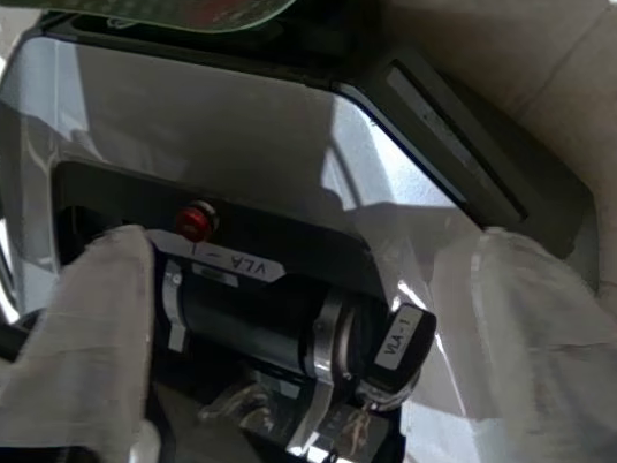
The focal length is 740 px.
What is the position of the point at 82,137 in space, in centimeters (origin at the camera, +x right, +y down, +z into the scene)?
(-15.9, -6.5, 51.0)

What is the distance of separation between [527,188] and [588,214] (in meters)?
0.13

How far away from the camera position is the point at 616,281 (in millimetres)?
696

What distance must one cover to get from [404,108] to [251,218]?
0.422 feet

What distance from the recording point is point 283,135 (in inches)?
17.54

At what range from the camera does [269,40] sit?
18.36 inches

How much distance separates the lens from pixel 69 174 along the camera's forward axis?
53.8 cm

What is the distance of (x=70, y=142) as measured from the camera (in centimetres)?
51.7

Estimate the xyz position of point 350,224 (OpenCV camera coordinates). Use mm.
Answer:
(24, -4, 465)

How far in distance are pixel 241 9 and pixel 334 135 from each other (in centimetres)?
9.4

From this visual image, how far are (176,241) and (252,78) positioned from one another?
5.99 inches

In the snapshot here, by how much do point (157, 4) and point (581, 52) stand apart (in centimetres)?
36.1

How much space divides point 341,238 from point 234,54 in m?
0.13

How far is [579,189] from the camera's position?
0.60m

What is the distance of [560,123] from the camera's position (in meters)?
0.64

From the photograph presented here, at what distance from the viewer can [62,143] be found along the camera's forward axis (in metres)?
0.52

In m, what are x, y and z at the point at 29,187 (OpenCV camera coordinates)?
(-0.220, -0.034, 0.567)

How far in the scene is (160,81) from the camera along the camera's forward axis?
45.5 centimetres
